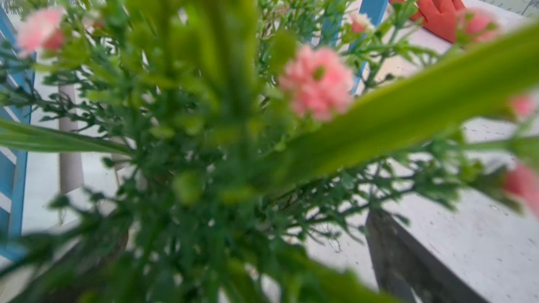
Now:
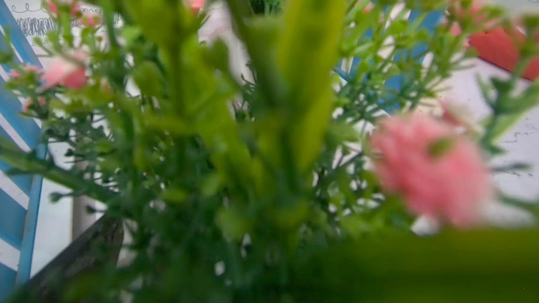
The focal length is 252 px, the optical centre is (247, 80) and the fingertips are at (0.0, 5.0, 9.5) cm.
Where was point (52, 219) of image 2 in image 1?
[41, 172]
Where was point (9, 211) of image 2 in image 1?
out of view
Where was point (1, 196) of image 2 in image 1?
out of view
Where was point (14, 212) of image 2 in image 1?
[4, 163]
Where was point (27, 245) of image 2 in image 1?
[17, 193]
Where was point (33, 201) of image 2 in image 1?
[21, 159]
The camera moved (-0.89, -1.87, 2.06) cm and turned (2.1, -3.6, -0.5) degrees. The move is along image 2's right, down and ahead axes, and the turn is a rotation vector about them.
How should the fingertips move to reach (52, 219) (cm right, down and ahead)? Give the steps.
In image 1: (41, 172)
Lens distortion: small
With the camera's turn undone = (41, 172) rotated by (-2.1, 3.6, 0.5) degrees = (63, 176)
Disparity in y = 176 - 219 = -43 px
Pixels from centre = 176 - 80 = 96 px
Depth = (focal length · move down - pixels from centre · move ahead) / disparity = (252 · (-1.87) - 96 · 2.06) / (-43) = (-471.24 - 197.76) / (-43) = -669 / (-43) = 15.6 cm
Right of the camera ≈ -12.1 cm
Down from the camera ≈ 8.1 cm
From the fingertips = (right, down, depth) - fingertips = (-12.1, 8.1, 15.6) - (0.0, 5.0, 9.5) = (-12.1, 3.1, 6.1) cm
Between the fingers? no
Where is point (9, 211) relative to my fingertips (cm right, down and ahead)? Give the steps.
In image 1: out of view, so can't triangulate
Estimated depth ≈ 15.0 cm
Right of the camera ≈ -14.2 cm
Down from the camera ≈ 7.3 cm
From the fingertips = (right, down, depth) - fingertips = (-14.2, 7.3, 15.0) - (0.0, 5.0, 9.5) = (-14.2, 2.3, 5.5) cm
Between the fingers? no
